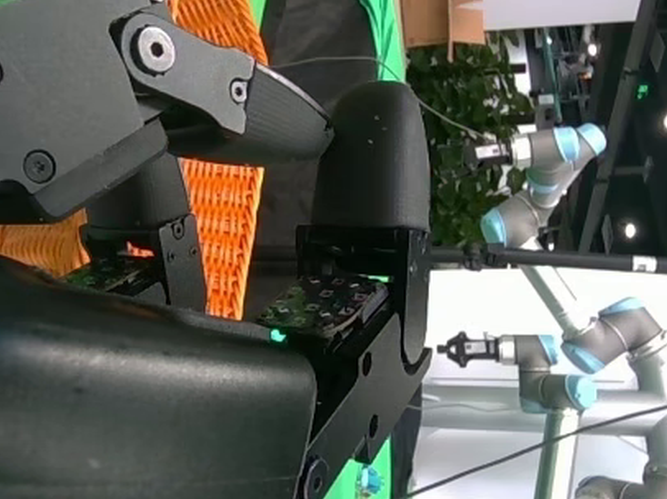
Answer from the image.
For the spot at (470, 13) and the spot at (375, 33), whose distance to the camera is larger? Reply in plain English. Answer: The spot at (470, 13) is further.
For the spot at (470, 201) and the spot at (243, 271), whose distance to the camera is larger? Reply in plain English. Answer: The spot at (470, 201) is further.
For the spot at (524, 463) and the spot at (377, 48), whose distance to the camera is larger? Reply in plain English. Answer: The spot at (524, 463) is further.
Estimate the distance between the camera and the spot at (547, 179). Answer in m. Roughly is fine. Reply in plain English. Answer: Approximately 1.4 metres.
